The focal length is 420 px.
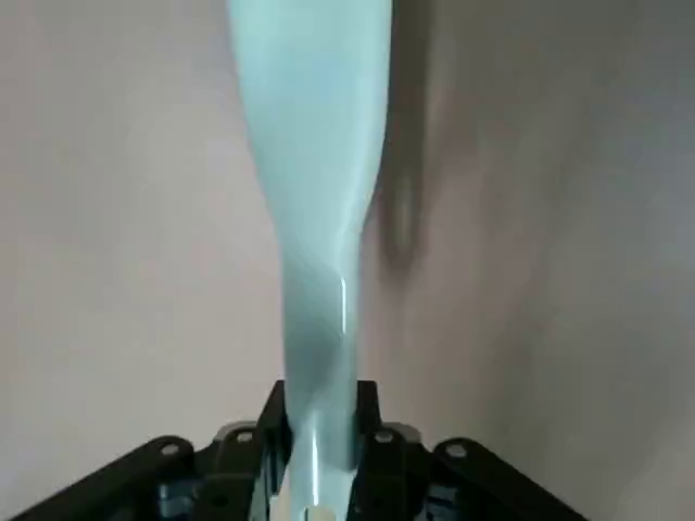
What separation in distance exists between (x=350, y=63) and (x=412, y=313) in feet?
0.547

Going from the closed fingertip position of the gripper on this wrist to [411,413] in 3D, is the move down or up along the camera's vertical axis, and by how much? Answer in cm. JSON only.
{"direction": "down", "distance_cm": 5.3}

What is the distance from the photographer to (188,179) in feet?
0.700

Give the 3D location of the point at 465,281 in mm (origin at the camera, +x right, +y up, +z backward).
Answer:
(65, -8, -236)

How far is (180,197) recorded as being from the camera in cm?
21.9

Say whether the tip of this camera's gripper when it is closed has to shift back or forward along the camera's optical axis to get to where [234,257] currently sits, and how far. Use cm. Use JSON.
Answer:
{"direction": "forward", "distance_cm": 8.1}

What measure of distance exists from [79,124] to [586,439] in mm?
375

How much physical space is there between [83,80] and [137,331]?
15.2cm

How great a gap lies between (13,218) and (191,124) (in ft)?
0.405

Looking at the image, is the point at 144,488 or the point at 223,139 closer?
the point at 144,488

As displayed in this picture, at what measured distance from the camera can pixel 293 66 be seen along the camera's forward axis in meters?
0.107

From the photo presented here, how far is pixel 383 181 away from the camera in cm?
20.5

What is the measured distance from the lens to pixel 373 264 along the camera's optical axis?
231 mm

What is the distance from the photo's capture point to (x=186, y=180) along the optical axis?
0.701 feet

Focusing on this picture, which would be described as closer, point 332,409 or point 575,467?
point 332,409

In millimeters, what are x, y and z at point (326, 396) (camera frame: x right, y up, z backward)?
(-7, -41, -131)

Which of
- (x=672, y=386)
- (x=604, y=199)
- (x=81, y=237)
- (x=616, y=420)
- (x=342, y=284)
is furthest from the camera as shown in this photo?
(x=616, y=420)

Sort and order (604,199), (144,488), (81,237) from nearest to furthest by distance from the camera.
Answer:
(144,488)
(604,199)
(81,237)

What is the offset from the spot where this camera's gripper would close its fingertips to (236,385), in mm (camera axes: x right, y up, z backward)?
(-71, -33, -138)

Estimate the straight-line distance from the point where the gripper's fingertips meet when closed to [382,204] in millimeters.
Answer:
102

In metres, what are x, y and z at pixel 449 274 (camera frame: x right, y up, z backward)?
(0.055, -0.004, -0.234)

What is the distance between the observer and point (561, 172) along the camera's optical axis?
0.657 feet

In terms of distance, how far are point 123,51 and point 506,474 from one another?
0.214 m

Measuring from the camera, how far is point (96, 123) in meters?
0.200

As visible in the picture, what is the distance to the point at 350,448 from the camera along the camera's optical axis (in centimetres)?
13.5
